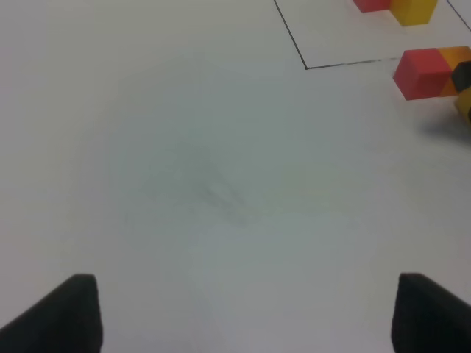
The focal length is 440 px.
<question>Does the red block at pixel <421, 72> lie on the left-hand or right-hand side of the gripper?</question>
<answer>Right.</answer>
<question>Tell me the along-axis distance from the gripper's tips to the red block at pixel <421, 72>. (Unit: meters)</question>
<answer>0.289 meters.</answer>
